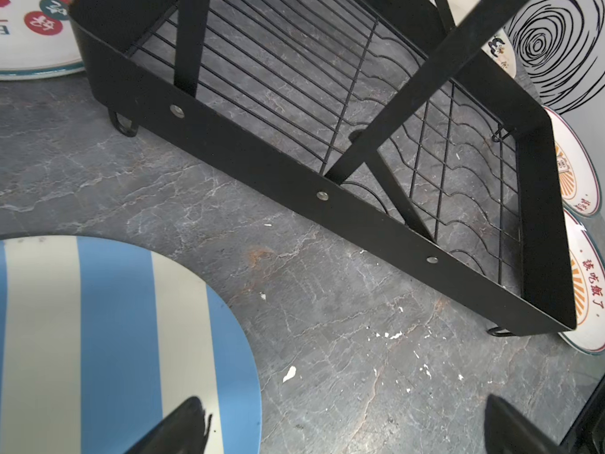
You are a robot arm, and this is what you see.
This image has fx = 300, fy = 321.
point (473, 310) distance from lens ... 9.9 inches.
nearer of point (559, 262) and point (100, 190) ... Point (100, 190).
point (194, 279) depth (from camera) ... 8.1 inches.
